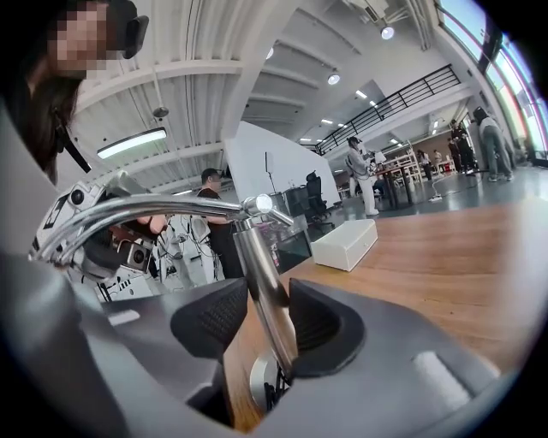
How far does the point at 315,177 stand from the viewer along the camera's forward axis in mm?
2369

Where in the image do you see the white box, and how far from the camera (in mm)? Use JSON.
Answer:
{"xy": [346, 243], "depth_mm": 348}

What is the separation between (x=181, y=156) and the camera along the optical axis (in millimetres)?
2385

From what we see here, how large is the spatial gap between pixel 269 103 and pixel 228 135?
4690 millimetres

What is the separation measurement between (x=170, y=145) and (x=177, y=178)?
5.754 feet

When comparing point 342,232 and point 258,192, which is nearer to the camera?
point 342,232

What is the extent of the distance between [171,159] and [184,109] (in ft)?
4.155

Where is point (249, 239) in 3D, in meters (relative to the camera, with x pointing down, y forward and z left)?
(0.020, 0.101, 0.018)

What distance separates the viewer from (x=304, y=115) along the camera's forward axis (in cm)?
608.3

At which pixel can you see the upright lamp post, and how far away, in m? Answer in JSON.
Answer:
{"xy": [267, 294], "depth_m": 0.096}

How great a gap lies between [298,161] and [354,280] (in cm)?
403.4

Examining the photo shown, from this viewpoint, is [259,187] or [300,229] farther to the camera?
[259,187]

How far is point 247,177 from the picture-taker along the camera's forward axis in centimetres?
253.8

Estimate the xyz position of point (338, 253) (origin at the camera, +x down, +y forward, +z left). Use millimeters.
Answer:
(117, 352, -200)

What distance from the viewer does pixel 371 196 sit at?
6.898 feet

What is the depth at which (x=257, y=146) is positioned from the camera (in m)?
3.125

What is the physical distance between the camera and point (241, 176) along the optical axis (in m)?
2.483

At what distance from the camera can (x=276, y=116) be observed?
6.192 metres

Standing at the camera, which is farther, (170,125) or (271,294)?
(170,125)
